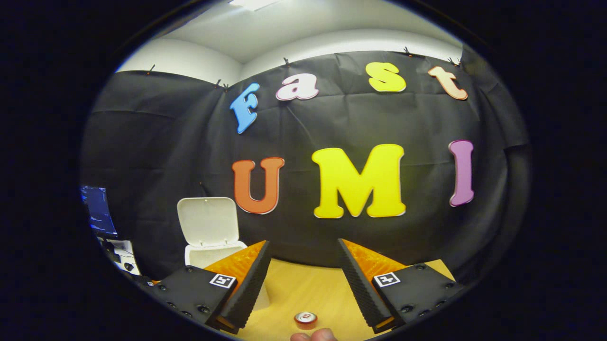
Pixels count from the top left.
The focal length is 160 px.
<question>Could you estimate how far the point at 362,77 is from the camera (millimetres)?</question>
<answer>578 millimetres</answer>
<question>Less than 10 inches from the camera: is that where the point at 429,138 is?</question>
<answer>No</answer>
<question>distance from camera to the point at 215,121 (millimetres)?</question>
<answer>845 millimetres</answer>
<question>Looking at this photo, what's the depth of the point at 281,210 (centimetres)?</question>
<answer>64.2 centimetres</answer>
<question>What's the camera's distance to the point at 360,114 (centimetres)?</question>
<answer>57.0 centimetres</answer>
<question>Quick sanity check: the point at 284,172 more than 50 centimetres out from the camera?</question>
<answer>Yes</answer>
